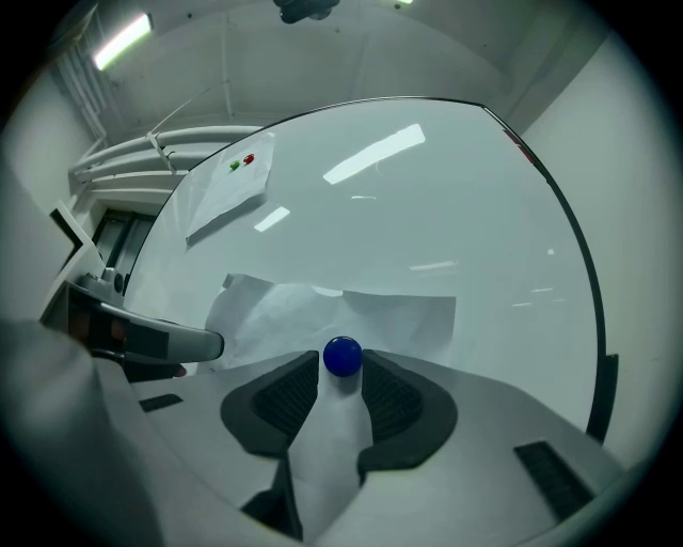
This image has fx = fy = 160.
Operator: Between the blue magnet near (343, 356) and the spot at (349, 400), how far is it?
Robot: 3.4 centimeters
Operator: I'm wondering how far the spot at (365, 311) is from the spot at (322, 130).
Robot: 35.8 centimeters
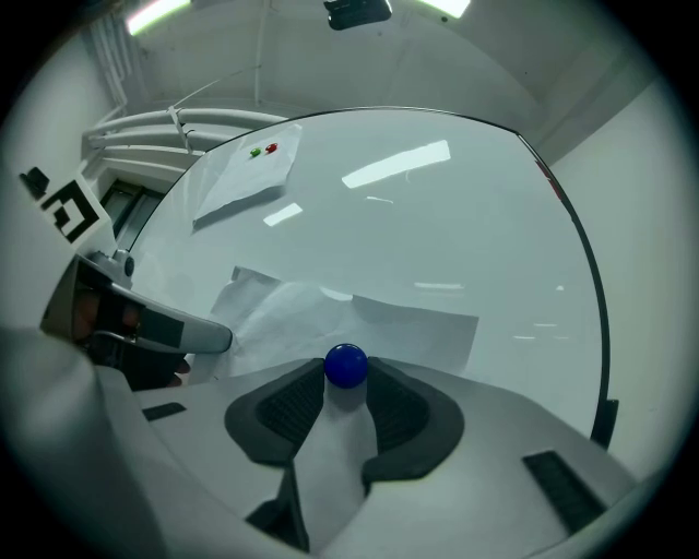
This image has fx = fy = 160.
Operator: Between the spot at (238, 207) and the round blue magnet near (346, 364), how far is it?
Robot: 26.0 centimeters
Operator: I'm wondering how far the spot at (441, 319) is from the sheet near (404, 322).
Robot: 2.9 centimeters
